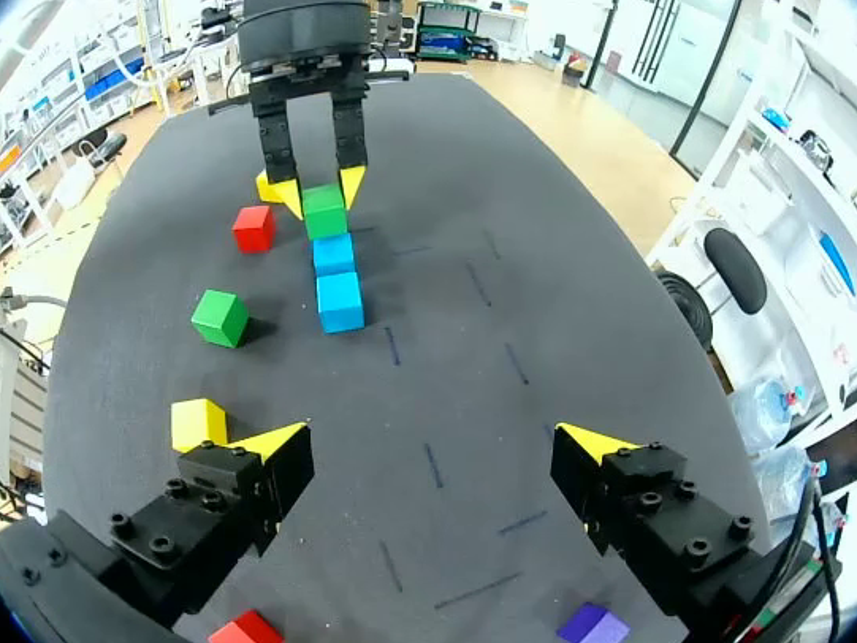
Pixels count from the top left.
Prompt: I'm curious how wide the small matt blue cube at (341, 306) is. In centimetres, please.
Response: 2.9 cm

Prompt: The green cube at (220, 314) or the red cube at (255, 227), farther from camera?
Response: the red cube

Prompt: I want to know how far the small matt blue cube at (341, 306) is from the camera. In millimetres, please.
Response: 216 mm

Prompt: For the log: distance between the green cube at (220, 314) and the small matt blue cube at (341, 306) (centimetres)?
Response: 9.0 cm

